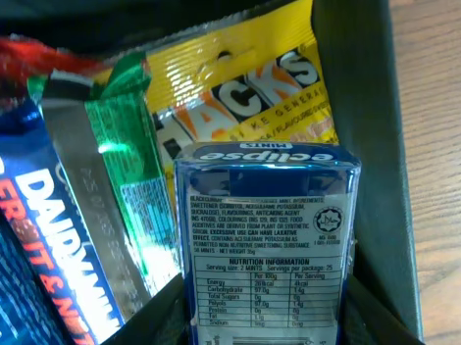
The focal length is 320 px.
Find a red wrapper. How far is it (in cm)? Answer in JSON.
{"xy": [4, 53], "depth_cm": 12.0}
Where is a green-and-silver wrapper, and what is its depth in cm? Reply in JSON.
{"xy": [123, 186], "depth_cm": 9.9}
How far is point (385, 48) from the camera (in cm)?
10.3
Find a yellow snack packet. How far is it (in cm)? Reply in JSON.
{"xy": [240, 98], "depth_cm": 13.6}
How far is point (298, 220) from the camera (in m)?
0.067
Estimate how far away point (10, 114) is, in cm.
10.3
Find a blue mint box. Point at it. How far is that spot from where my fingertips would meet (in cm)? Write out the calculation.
Where the fingertips would meet: at (257, 289), depth ≈ 9.5 cm
Blue mint box: at (264, 246), depth ≈ 6.9 cm
Ahead = object depth − fingertip depth = 6.9 − 9.5 = -2.6 cm
Right of the fingertips ≈ 0.2 cm
Down from the fingertips ≈ -1.9 cm
Total distance = √(ahead² + right² + down²) = √((-2.6)² + 0.2² + (-1.9)²) = 3.2 cm
